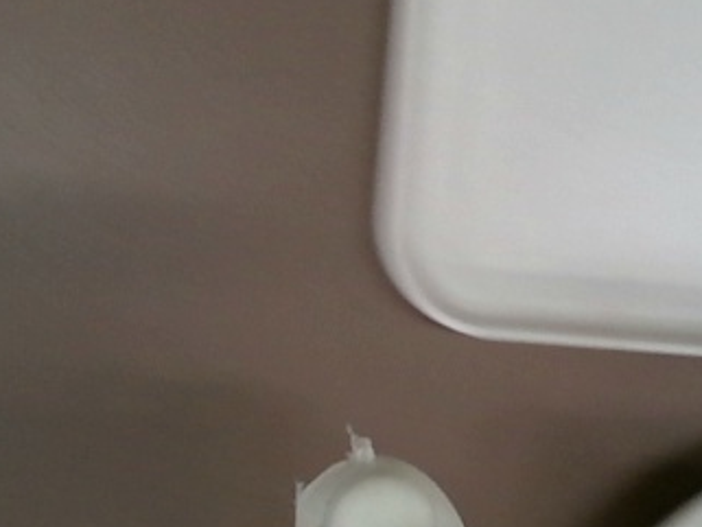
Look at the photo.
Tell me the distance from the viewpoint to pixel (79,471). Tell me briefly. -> I'd estimate 27.6 cm.
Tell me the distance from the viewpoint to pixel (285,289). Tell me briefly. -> I'd estimate 26.7 cm.
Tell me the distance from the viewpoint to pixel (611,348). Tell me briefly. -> I'd estimate 25.5 cm.
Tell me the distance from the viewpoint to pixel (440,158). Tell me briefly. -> I'd estimate 25.6 cm.
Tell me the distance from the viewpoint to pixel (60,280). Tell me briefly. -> I'd estimate 27.4 cm.
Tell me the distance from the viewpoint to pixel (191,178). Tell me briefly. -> I'd estimate 26.8 cm.
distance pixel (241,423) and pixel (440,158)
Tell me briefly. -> It comes to 10.3 cm.
